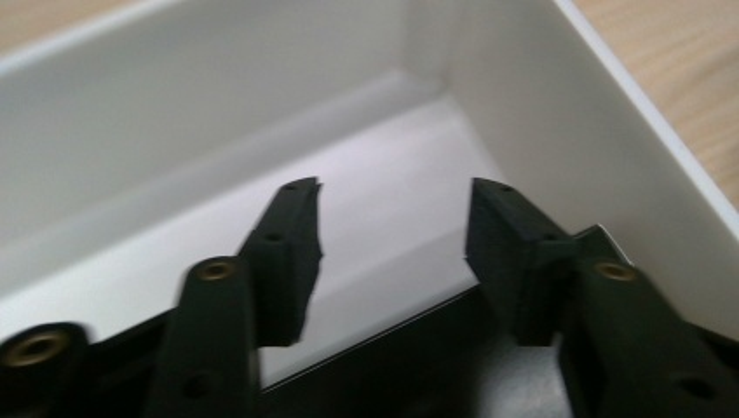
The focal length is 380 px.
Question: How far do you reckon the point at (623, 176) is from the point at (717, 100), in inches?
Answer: roughly 4.5 inches

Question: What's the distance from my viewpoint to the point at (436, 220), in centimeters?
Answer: The camera is 17.7 centimeters from the point at (436, 220).

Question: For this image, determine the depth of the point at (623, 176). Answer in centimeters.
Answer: I'd estimate 12.4 centimeters.

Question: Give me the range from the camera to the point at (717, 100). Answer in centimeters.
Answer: Close to 18.5 centimeters.

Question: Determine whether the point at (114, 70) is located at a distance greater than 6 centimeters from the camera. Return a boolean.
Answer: true

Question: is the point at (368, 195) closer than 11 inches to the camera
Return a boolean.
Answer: true

